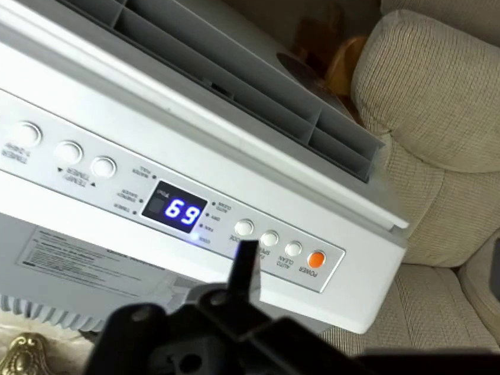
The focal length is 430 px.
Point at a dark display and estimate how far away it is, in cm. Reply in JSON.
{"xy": [174, 209], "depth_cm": 32.6}
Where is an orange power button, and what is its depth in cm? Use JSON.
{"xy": [315, 259], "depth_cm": 38.7}
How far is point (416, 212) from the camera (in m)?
0.862
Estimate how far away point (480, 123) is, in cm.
76.4
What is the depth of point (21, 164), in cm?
27.8
